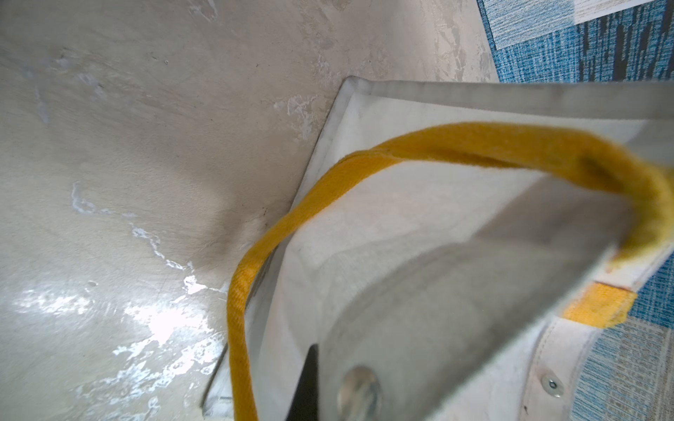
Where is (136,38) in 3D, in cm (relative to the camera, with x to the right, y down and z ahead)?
(-11.4, -9.3, 14.0)

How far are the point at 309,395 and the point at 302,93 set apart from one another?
206 mm

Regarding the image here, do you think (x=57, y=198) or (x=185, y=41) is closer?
(x=57, y=198)

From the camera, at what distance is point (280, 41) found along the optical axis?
19.2 centimetres

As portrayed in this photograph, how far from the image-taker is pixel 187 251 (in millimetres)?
176

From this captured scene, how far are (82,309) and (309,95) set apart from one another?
8.53 inches

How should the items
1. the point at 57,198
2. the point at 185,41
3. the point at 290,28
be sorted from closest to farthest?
the point at 57,198, the point at 185,41, the point at 290,28

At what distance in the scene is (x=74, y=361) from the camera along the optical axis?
0.149m

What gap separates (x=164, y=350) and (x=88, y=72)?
0.179m

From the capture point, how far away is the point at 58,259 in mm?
136

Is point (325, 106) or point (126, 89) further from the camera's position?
point (325, 106)

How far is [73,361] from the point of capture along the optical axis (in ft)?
0.486

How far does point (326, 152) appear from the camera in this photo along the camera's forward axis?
23.4 centimetres

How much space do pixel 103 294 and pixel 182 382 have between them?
93 millimetres

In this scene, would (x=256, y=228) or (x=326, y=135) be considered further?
(x=326, y=135)

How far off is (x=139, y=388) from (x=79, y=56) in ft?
0.681

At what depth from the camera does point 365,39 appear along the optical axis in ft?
0.792

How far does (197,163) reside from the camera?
170 millimetres

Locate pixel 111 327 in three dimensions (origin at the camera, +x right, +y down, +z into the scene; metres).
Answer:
(-0.145, 0.076, 0.157)

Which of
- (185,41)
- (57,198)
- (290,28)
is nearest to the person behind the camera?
(57,198)

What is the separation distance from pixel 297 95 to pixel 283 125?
28 millimetres

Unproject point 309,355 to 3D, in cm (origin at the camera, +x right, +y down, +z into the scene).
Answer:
(-0.6, 4.4, 7.4)

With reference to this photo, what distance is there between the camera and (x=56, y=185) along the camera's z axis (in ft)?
0.429
